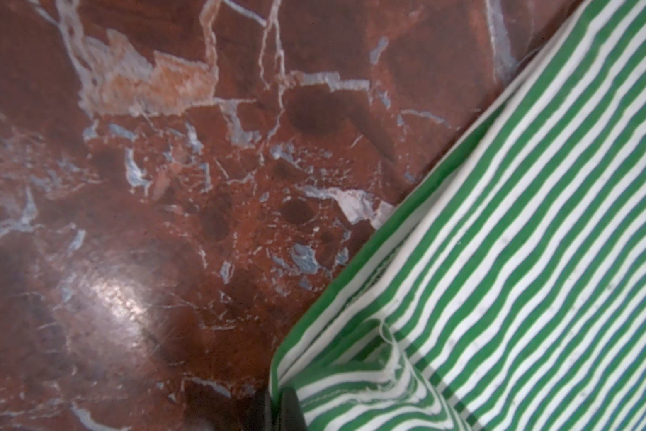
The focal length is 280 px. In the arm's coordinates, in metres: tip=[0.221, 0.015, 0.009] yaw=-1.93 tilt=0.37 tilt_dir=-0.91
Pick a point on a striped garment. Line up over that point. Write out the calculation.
Striped garment: pixel (480, 364)
Spot straight below the gripper: (276, 399)
Error right in the picture ≈ 0.081 m
Error up in the picture ≈ 0.006 m
Picture right, in the arm's axes = (cos(yaw), sin(yaw)) = (cos(-1.93), sin(-1.93)) = (-0.352, -0.936)
Picture up, in the arm's axes = (-sin(yaw), cos(yaw)) = (0.936, -0.352)
Move = error right × picture right + error up × picture up = 0.081 × (-0.352, -0.936) + 0.006 × (0.936, -0.352) = (-0.023, -0.078) m
Goal = tip + move = (0.221, 0.015) + (-0.023, -0.078) = (0.198, -0.063) m
Distance to move = √((-0.023)² + (-0.078)²) = 0.081 m
Lined up already (within 0.02 m)? 0.081 ≥ 0.02, so no
